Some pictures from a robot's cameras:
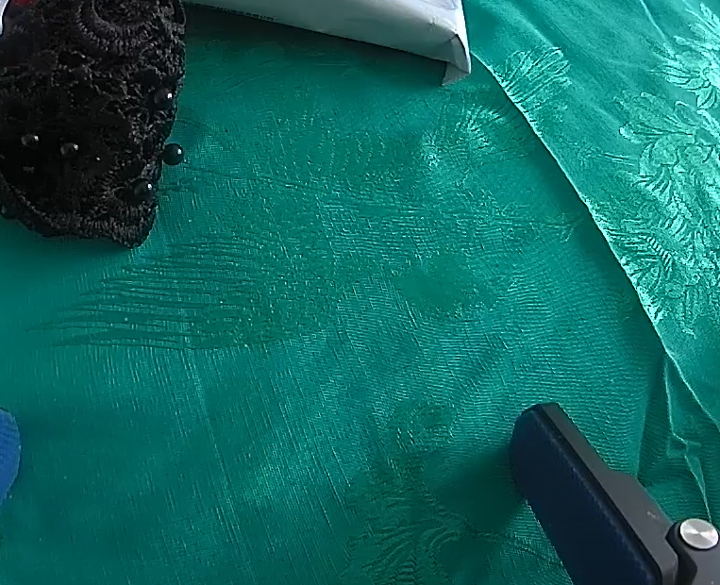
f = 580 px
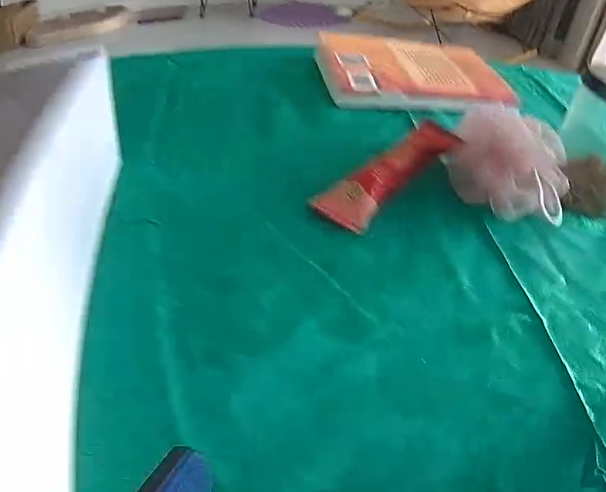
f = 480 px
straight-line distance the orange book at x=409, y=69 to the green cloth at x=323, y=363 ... 36.5 centimetres
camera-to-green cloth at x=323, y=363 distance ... 24.0 centimetres
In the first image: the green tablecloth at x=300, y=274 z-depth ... 12.8 centimetres
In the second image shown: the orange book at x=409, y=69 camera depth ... 48.3 centimetres
